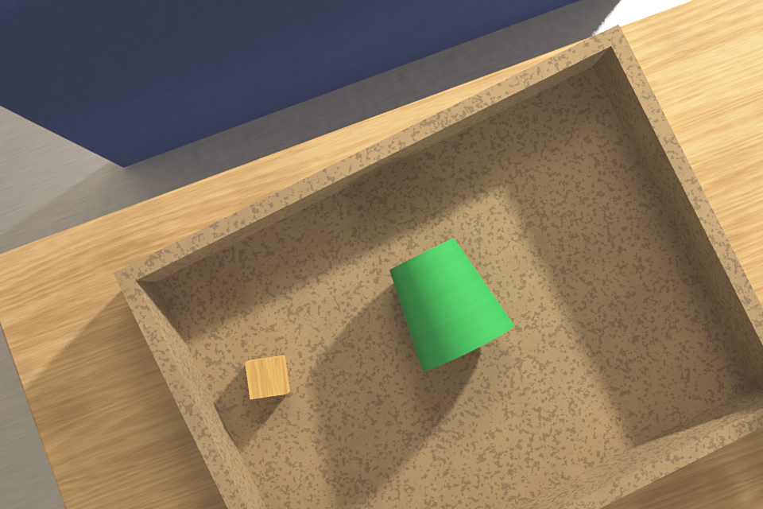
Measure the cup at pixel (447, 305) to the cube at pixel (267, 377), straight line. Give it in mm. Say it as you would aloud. One hundred forty-eight millimetres
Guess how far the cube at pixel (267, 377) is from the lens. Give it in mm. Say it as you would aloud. Eight hundred twenty-seven millimetres
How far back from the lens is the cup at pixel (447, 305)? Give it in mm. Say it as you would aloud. Seven hundred eighty-six millimetres
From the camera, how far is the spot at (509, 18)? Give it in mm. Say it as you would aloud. One thousand six hundred twenty-one millimetres
